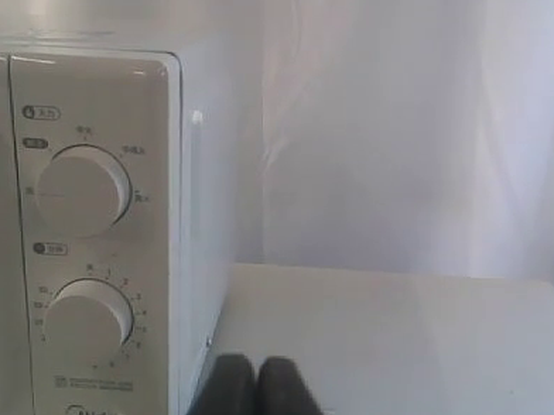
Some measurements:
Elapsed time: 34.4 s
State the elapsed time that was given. 34.4 s
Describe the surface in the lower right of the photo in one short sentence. It is a plain, pale, flat surface with nothing on it apart from what is at its left edge.
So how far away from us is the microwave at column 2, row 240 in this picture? 34.4 cm.
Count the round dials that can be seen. Two dials
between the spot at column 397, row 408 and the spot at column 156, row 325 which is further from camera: The spot at column 397, row 408.
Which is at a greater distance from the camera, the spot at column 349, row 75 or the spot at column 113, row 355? The spot at column 349, row 75.
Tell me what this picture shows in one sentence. A white microwave with control knobs stands at the left of a pale surface, with a whitish, sheet-like backdrop behind and dark gripper tips at the bottom edge.
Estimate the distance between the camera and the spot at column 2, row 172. 33.1 cm.
